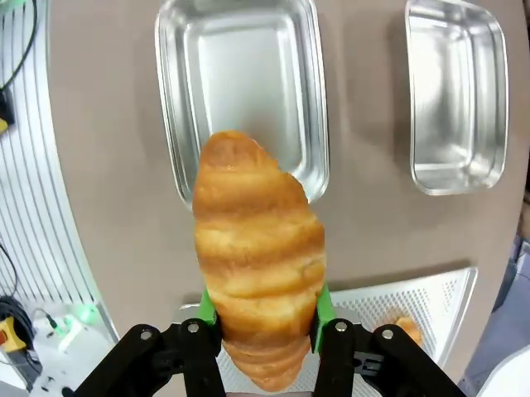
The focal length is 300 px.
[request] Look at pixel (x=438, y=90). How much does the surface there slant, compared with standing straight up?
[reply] 89 deg
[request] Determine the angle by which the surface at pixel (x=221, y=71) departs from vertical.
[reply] 89 deg
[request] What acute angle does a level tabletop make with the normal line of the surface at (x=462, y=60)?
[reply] 63 deg
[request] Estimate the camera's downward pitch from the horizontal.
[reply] 71 deg
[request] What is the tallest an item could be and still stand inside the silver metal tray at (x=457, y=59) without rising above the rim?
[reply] 53 millimeters
